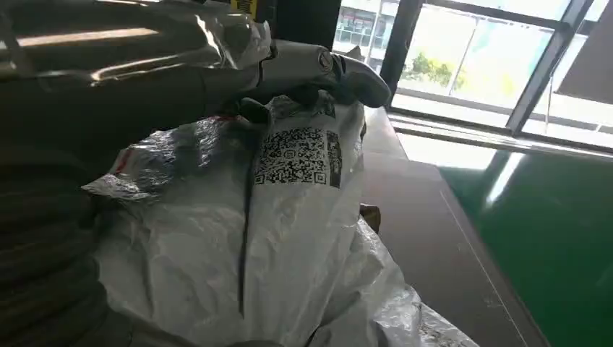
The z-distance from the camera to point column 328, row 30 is 31.0 cm.
